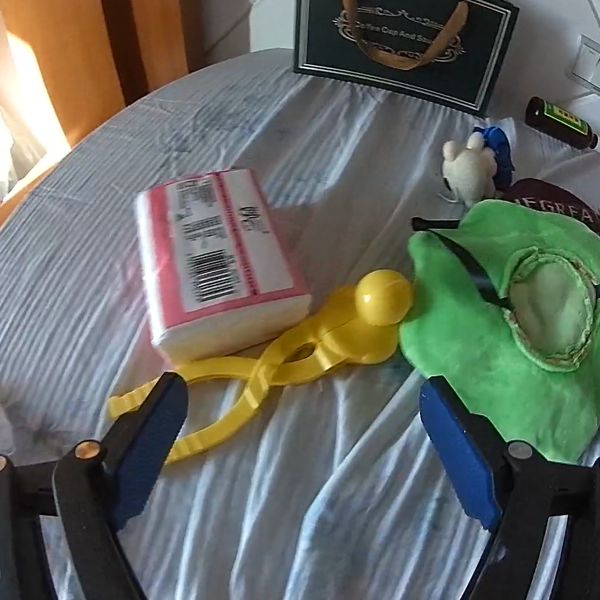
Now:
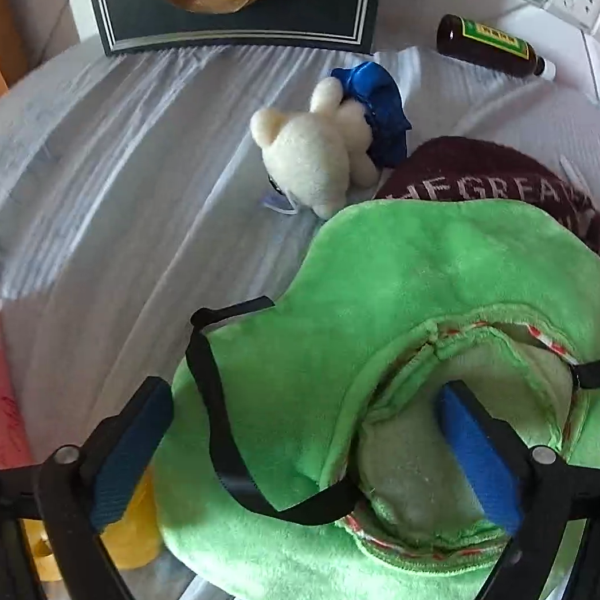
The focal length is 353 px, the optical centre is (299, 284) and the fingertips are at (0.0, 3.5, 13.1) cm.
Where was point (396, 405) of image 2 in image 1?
[522, 276]
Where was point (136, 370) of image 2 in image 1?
[381, 255]
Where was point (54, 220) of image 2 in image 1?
[295, 169]
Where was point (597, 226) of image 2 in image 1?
out of view
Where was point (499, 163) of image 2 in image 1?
[562, 197]
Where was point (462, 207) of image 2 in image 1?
[542, 213]
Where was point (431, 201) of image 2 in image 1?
[527, 207]
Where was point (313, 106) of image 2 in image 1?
[469, 146]
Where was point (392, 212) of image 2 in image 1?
[511, 206]
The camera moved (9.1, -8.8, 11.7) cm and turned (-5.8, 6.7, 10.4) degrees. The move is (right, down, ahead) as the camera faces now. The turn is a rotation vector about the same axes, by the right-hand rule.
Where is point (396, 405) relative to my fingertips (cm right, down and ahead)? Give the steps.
Same point in image 1: (522, 276)
Lens distortion: too large to triangulate
Depth by eye ≈ 9.5 cm
Right of the camera ≈ 2.8 cm
Down from the camera ≈ 3.5 cm
From the fingertips = (right, down, depth) - fingertips = (2.8, 3.5, 9.5) - (0.0, 3.5, 13.1) = (2.8, 0.0, -3.6) cm
Between the fingers? maybe
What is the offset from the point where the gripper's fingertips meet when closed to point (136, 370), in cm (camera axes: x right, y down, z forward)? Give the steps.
Same point in image 1: (381, 255)
Lens distortion: too large to triangulate
Depth by eye ≈ 13.6 cm
Right of the camera ≈ -7.0 cm
Down from the camera ≈ 3.7 cm
From the fingertips = (right, down, depth) - fingertips = (-7.0, 3.7, 13.6) - (0.0, 3.5, 13.1) = (-7.0, 0.2, 0.5) cm
Between the fingers? no
